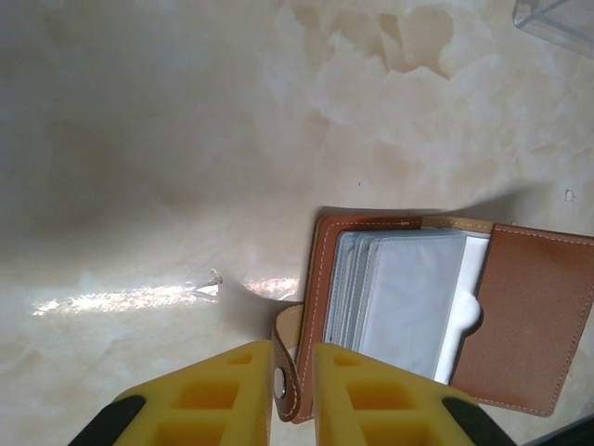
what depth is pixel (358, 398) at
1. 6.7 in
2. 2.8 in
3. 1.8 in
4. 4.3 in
2
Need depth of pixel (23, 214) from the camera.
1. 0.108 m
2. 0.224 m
1
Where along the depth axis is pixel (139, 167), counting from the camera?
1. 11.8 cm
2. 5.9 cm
1
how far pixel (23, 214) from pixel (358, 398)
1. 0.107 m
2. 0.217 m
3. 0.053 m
1
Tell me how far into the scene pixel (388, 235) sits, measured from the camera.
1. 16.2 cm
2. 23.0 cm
1
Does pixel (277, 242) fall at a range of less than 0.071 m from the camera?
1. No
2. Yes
1
